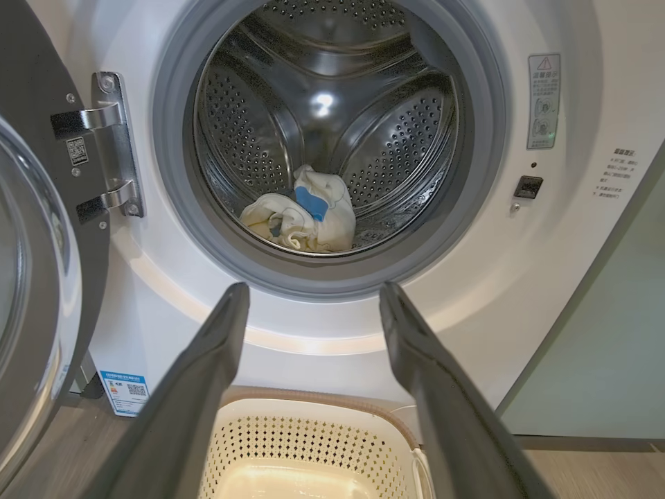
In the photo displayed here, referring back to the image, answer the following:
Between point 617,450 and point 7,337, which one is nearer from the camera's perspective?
point 7,337

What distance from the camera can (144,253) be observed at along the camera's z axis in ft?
1.224

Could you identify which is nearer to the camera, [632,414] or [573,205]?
[573,205]

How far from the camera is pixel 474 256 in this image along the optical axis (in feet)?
1.232

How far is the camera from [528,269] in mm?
363

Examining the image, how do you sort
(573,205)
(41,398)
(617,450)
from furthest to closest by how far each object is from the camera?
(617,450) → (573,205) → (41,398)

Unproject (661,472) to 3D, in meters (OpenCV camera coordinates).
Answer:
(0.599, 0.406, 0.613)

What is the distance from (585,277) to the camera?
1.215 ft

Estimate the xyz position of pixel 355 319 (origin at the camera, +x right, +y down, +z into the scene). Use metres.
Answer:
(0.027, 0.087, 0.430)

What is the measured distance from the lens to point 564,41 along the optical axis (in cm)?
25.7

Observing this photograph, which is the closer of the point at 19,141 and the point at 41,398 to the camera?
the point at 19,141

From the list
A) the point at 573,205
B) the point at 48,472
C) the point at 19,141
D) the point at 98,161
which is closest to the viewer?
the point at 19,141

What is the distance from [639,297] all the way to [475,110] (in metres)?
0.299

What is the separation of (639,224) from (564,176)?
98mm

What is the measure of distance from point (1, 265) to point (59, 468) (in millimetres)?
478

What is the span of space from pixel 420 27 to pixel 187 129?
219mm

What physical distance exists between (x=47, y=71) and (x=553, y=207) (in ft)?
1.415

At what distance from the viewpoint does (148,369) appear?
0.472 meters

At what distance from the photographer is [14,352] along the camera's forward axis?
0.234m

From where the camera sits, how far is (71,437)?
543 millimetres

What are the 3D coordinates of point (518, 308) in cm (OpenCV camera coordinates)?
(20.9, 6.7, 39.4)

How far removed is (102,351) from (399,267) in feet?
1.360

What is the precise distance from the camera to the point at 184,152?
31.6cm
